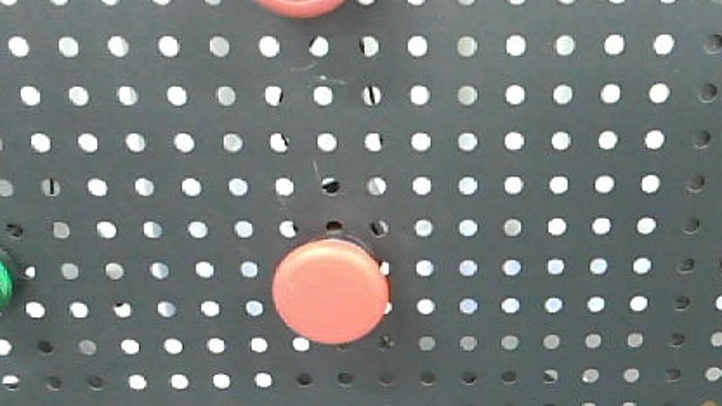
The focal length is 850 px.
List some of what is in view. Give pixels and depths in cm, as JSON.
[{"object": "black perforated pegboard panel", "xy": [641, 176], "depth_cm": 29.4}]
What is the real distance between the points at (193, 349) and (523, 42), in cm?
16.5
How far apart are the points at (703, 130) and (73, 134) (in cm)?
21.1
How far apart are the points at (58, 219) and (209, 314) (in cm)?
6.1
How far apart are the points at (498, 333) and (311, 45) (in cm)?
12.3
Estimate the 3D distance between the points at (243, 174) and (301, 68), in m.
0.042
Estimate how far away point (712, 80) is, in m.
0.281
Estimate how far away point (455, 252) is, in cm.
30.6
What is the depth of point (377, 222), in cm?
30.0
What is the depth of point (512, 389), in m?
0.332
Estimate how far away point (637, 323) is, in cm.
32.0
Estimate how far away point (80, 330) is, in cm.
31.9
